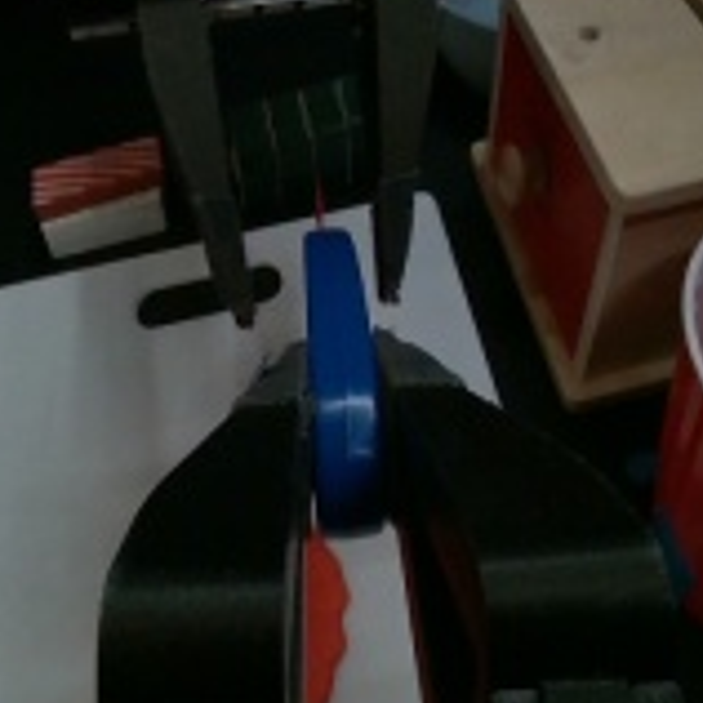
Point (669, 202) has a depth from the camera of 27.2 cm.
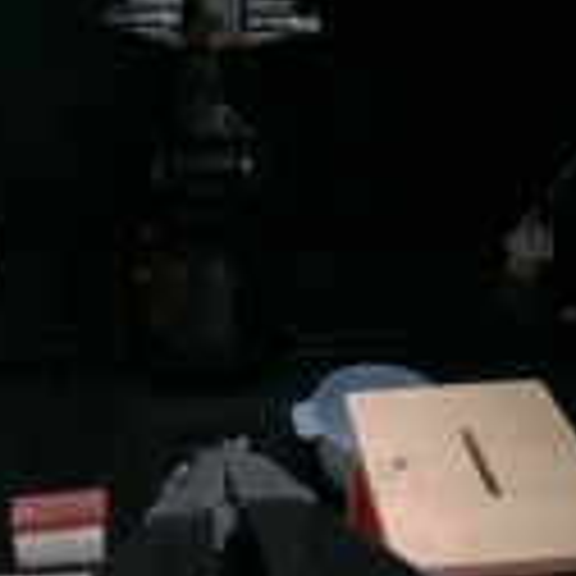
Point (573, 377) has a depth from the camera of 80.0 cm.
